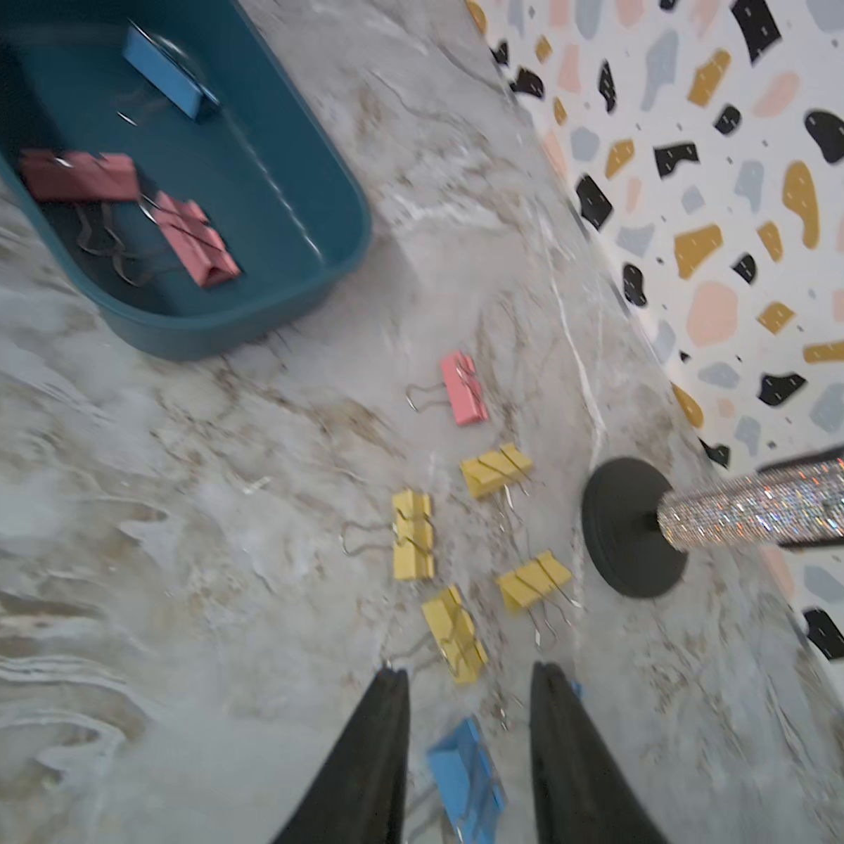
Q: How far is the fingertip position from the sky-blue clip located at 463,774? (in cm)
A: 21.8 centimeters
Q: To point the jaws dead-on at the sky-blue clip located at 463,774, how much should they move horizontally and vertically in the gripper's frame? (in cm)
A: 0.6 centimeters left and 19.7 centimeters down
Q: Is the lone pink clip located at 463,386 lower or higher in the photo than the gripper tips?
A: Higher
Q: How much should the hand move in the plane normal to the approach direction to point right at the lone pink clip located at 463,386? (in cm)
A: 0.9 centimeters left and 5.1 centimeters down
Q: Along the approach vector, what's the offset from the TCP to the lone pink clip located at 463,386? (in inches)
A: 10.5 inches
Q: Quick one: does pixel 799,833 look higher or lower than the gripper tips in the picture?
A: Lower
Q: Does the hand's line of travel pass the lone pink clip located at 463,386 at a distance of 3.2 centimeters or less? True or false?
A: False
